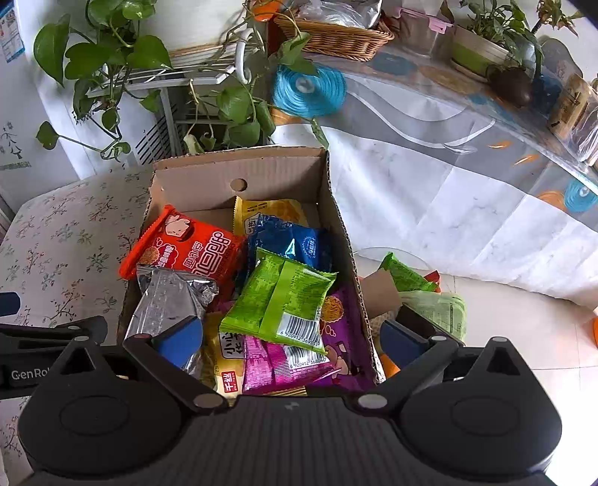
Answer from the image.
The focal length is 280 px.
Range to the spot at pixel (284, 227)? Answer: Roughly 9.9 inches from the viewpoint.
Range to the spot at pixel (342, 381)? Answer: Roughly 7.2 inches from the viewpoint.
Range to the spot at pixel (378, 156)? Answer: Roughly 16.7 inches from the viewpoint.
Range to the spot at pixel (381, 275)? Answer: Roughly 17.8 inches from the viewpoint.
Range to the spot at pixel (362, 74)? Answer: Roughly 12.8 inches from the viewpoint.
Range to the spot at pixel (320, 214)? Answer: Roughly 12.9 inches from the viewpoint.
